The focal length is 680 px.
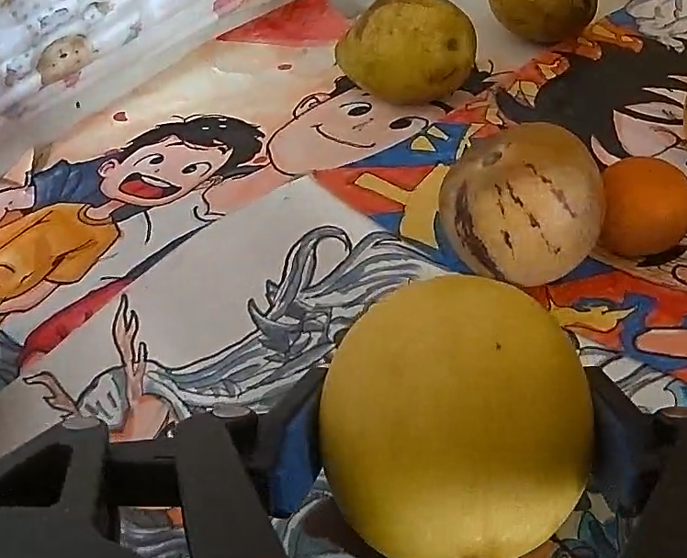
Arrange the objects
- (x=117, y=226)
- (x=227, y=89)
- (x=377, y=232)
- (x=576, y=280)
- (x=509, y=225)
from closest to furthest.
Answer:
1. (x=509, y=225)
2. (x=576, y=280)
3. (x=377, y=232)
4. (x=117, y=226)
5. (x=227, y=89)

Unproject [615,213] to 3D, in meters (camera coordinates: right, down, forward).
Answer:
(0.079, -0.019, 0.188)

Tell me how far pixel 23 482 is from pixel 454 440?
0.062 meters

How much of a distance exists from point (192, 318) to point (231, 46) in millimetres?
211

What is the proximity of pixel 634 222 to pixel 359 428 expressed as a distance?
120 millimetres

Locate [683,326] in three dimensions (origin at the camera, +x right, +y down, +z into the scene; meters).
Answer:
(0.092, 0.014, 0.171)

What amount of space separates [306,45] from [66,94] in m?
0.143

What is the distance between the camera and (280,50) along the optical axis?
0.372 metres

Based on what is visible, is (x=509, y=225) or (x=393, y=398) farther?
(x=509, y=225)

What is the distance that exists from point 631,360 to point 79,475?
0.452 feet

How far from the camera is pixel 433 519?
101 millimetres

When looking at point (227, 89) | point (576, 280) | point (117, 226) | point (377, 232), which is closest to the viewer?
point (576, 280)

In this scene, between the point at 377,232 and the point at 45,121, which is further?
the point at 45,121

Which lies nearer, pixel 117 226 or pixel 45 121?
pixel 117 226

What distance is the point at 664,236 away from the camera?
0.186m

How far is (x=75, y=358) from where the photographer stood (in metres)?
0.212

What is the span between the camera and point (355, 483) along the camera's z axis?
0.353 ft

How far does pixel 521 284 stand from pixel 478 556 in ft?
0.321

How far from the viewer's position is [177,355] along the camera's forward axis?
20.2cm

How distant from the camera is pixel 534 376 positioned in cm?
10.3

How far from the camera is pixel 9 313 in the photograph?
0.240 meters

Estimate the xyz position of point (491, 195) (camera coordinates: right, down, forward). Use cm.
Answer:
(3.8, -2.2, 17.5)

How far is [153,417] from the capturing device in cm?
18.6
